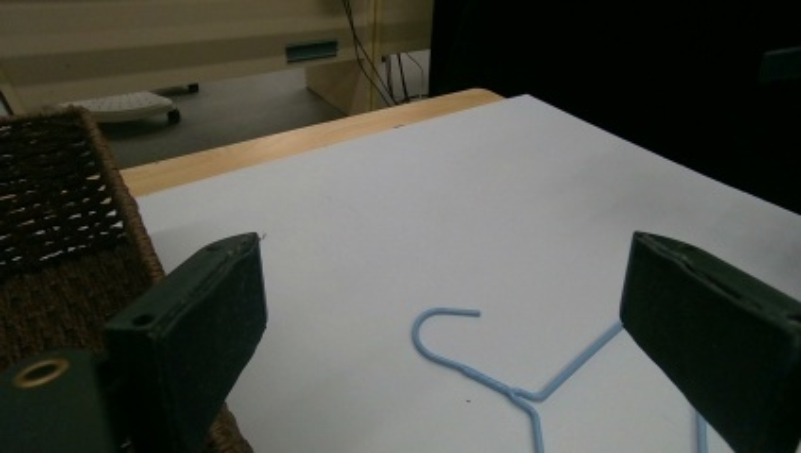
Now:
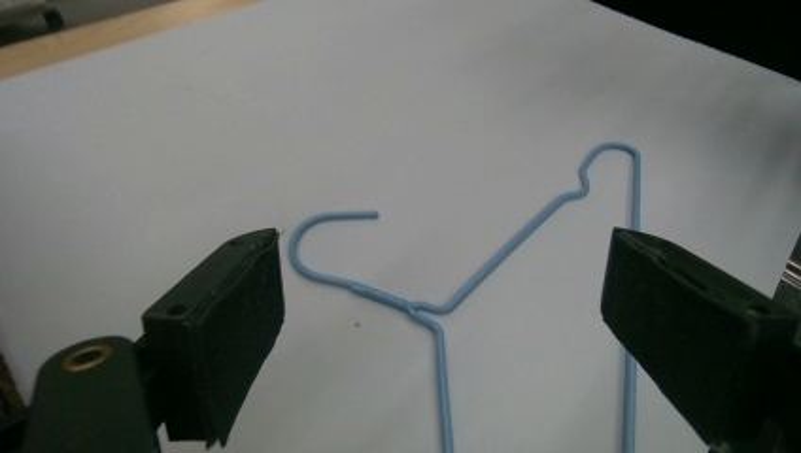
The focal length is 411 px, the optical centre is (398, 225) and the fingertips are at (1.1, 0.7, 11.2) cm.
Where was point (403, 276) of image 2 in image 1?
[503, 366]
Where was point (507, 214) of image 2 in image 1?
[586, 323]
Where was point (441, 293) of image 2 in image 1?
[535, 383]
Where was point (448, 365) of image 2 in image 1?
[544, 445]
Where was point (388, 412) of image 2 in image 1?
out of view
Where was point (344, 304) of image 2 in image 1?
[457, 384]
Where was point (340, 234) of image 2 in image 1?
[451, 326]
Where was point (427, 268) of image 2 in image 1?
[523, 362]
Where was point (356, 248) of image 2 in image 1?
[464, 338]
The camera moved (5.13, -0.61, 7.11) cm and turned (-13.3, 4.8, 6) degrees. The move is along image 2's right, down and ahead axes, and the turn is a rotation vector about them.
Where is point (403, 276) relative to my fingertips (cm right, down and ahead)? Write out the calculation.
Match in image 1: (503, 366)
Lens distortion: small
Without the rotation = (503, 366) rotated by (13.3, -4.8, -6) degrees = (471, 255)
Parallax in x = 471 - 403 = 68 px
Pixels from centre = 471 - 398 = 73 px
Depth = (focal length × move right - pixels from centre × move ahead) / parallax = (411 × 5.13 - 73 × 7.11) / 68 = (2108.43 - 519.03) / 68 = 1589.4 / 68 = 23.4 cm
Right of the camera = (x - centre x) × depth / focal length = (403 - 398) × 23.4 / 411 = 0.3 cm
Down from the camera = (y - centre y) × depth / focal length = (276 - 225) × 23.4 / 411 = 2.9 cm
Offset = (right, down, depth) - fingertips = (0.3, 2.9, 23.4) - (1.1, 0.7, 11.2) = (-0.8, 2.2, 12.2) cm
Between the fingers? no
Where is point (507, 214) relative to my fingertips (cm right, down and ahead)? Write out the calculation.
Match in image 1: (586, 323)
Lens distortion: small
Without the rotation = (586, 323) rotated by (13.3, -4.8, -6) degrees = (546, 207)
Parallax in x = 546 - 507 = 39 px
Pixels from centre = 546 - 398 = 148 px
Depth = (focal length × move right - pixels from centre × move ahead) / parallax = (411 × 5.13 - 148 × 7.11) / 39 = (2108.43 - 1052.28) / 39 = 1056.15 / 39 = 27.1 cm
Right of the camera = (x - centre x) × depth / focal length = (507 - 398) × 27.1 / 411 = 7.2 cm
Down from the camera = (y - centre y) × depth / focal length = (214 - 225) × 27.1 / 411 = -0.7 cm
Offset = (right, down, depth) - fingertips = (7.2, -0.7, 27.1) - (1.1, 0.7, 11.2) = (6.1, -1.4, 15.9) cm
Between the fingers? no
